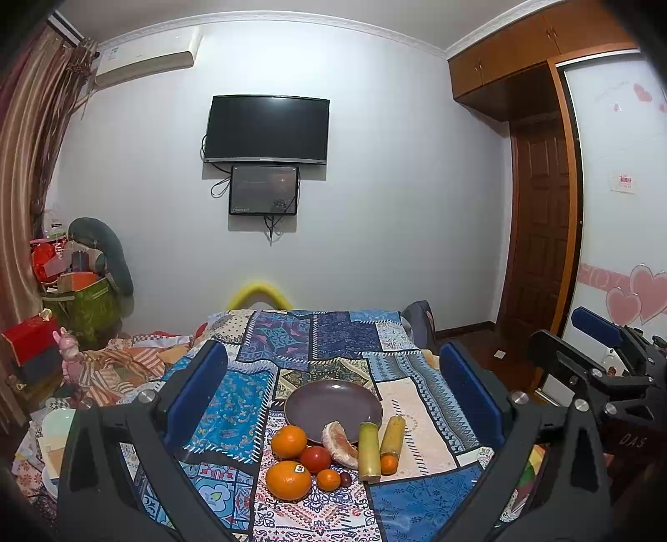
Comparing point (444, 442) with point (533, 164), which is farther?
point (533, 164)

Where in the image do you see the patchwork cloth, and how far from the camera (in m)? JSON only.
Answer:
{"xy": [234, 417], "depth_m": 0.410}

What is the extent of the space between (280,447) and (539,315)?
7.145 ft

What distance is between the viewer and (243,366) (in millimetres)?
583

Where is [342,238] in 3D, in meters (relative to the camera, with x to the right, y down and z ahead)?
(0.048, -0.193, 1.609)

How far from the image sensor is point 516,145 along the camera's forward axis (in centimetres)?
169.8

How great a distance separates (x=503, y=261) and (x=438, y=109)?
1460 millimetres

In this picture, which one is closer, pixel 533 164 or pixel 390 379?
pixel 390 379

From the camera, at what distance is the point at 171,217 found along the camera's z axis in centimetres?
130.4

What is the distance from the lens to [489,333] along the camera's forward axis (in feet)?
6.799

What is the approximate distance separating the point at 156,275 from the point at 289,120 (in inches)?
49.39

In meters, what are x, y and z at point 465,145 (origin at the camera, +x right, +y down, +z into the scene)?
(1.063, -1.002, 1.721)

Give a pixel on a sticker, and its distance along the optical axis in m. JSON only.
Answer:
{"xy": [299, 469], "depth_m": 0.278}

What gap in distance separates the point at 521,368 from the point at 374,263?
4.630 feet

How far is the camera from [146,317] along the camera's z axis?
4.465 feet

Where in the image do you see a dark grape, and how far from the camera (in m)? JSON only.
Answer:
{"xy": [345, 479], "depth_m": 0.289}

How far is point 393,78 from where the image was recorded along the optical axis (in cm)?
146.4

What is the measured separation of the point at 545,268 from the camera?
1550 mm

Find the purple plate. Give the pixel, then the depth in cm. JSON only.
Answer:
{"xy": [333, 402], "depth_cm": 49.3}

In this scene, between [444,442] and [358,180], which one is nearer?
[444,442]

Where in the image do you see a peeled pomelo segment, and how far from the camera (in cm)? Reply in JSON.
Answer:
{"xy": [340, 444], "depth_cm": 35.0}

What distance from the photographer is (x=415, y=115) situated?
1567 millimetres
